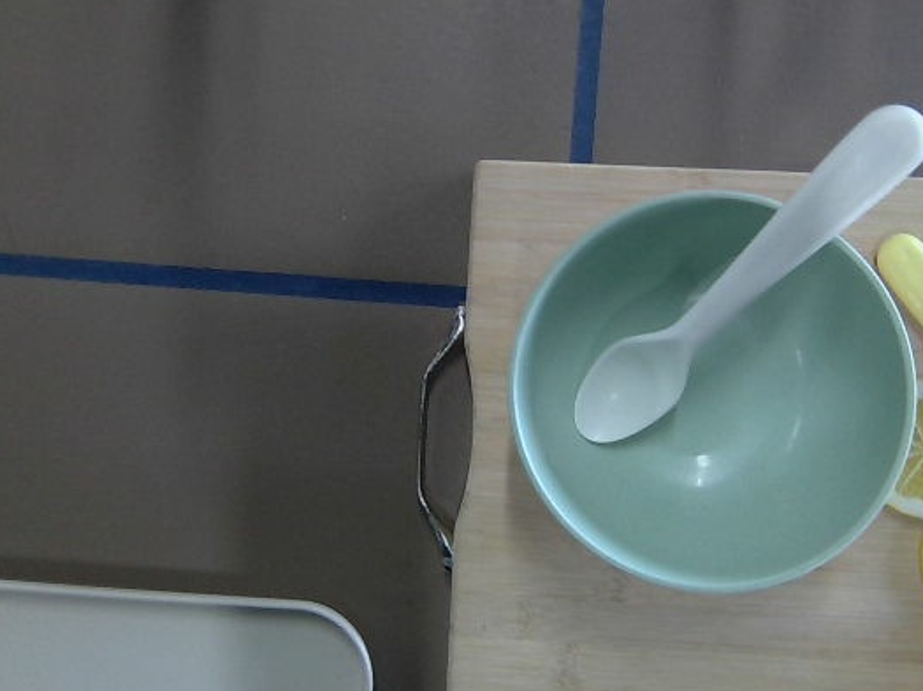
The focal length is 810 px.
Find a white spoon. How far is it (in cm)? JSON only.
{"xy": [637, 378], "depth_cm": 31.7}
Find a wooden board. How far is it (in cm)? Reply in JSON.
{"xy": [821, 658], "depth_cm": 34.6}
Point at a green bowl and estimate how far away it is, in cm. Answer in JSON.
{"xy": [774, 461], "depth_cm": 31.2}
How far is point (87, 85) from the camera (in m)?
0.38
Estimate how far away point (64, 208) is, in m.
0.38
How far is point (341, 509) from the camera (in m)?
0.37
